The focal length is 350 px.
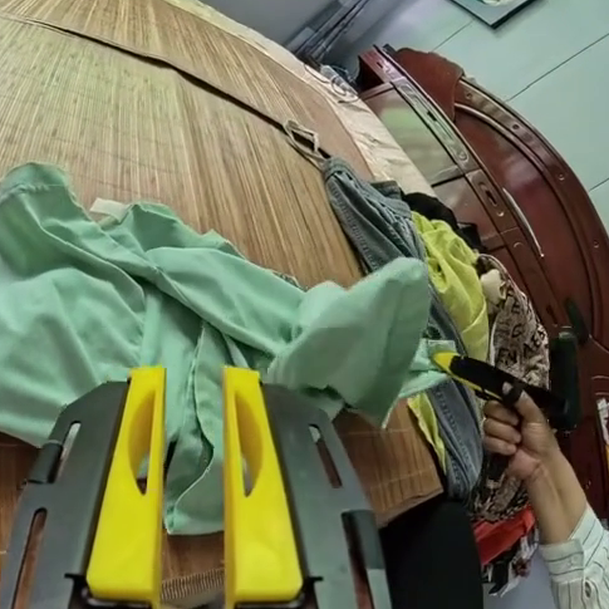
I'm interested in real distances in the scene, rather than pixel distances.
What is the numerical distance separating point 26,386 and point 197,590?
20.4 cm

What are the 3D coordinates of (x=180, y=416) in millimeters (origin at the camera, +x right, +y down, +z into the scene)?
(-90, 81, 240)

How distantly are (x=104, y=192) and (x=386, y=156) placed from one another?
141.5 cm

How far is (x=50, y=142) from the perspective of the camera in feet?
1.036

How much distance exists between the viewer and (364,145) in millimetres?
1455

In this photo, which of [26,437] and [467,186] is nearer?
[26,437]

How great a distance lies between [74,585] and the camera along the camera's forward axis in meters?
0.041

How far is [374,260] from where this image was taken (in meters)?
0.705

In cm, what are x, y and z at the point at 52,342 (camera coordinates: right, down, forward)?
(-16.0, 1.9, 18.7)

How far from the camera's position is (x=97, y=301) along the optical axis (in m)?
0.240

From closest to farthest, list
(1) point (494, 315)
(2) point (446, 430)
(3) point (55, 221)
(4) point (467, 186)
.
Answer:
1. (3) point (55, 221)
2. (2) point (446, 430)
3. (1) point (494, 315)
4. (4) point (467, 186)

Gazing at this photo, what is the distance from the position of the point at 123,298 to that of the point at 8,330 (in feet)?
0.359

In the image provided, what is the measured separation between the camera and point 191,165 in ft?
1.549

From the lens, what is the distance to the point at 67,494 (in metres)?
0.058

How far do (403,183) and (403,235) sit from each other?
2.686 feet

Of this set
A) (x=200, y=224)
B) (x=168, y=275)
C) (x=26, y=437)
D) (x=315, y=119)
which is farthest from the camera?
(x=315, y=119)

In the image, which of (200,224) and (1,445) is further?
(200,224)

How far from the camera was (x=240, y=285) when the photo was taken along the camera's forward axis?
0.349 meters

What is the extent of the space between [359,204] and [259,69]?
66.9 cm

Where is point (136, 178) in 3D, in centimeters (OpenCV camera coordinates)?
(-19.0, -16.0, 38.7)

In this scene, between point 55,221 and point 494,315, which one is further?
point 494,315

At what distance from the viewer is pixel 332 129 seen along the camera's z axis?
1.197 metres

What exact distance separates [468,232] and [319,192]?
84.5 centimetres
